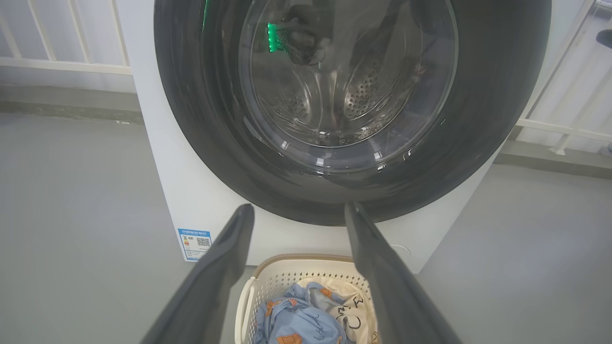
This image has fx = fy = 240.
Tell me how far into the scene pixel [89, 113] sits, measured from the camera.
It's roughly 109.7 cm from the lens.
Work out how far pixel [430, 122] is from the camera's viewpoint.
Its depth is about 35.0 cm.
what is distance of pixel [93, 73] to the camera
Estimated at 111.9 cm.
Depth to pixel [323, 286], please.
Maybe 48.2 cm.
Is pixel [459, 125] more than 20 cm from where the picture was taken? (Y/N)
Y
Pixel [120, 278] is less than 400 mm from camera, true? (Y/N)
N
